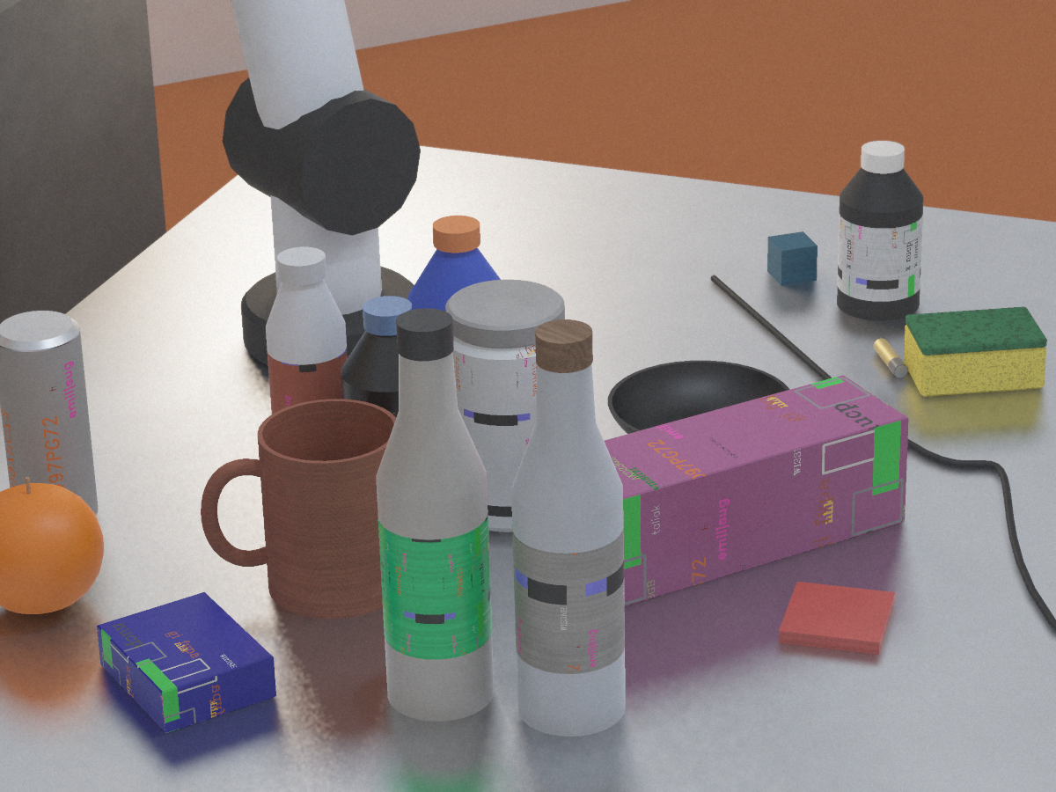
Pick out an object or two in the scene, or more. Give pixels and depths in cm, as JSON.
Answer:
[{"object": "mug", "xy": [313, 506], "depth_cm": 168.6}, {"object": "box", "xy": [757, 484], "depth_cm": 173.6}]

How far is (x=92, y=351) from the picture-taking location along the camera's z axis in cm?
206.0

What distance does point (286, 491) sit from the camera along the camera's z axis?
1689mm

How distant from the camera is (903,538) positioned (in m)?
1.789

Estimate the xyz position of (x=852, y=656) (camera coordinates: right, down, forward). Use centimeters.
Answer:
(18.5, 14.9, 166.7)

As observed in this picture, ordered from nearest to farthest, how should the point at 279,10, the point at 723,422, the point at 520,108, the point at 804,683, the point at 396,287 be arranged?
the point at 804,683
the point at 723,422
the point at 279,10
the point at 396,287
the point at 520,108

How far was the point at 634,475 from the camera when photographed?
171.5 cm

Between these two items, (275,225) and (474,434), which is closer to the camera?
(474,434)

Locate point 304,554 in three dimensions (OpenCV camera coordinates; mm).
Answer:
(-131, 93, 1703)

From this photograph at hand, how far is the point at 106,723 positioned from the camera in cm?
162.2

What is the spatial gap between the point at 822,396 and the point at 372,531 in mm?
301

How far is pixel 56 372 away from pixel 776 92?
3310mm

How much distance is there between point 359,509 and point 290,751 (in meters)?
0.166

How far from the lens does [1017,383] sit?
6.444 feet

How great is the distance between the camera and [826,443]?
175.1 cm

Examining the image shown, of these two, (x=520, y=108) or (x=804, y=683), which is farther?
(x=520, y=108)

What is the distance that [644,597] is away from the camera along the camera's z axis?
67.98 inches

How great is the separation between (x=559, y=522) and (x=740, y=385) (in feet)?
1.419
